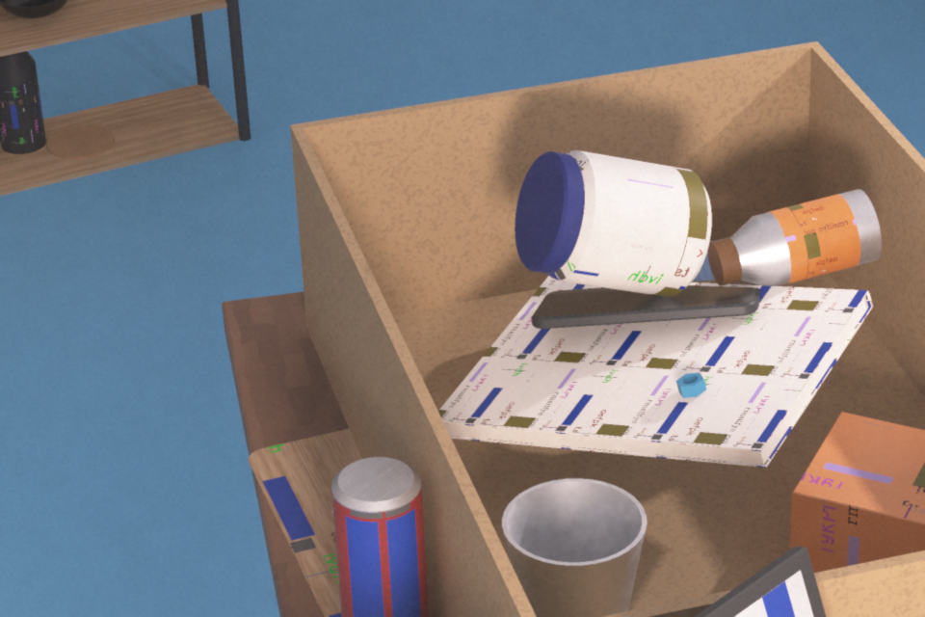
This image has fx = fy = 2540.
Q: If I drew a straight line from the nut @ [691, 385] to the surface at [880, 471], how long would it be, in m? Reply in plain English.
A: The vector from the nut @ [691, 385] to the surface at [880, 471] has a length of 0.13 metres.
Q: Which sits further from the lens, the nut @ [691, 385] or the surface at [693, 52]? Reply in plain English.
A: Of the surface at [693, 52] and the nut @ [691, 385], the one farther from the camera is the surface at [693, 52].
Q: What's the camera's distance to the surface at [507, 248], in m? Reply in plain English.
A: The surface at [507, 248] is at a depth of 1.89 metres.
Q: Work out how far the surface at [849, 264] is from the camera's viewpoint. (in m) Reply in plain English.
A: The surface at [849, 264] lies at roughly 1.68 metres from the camera.
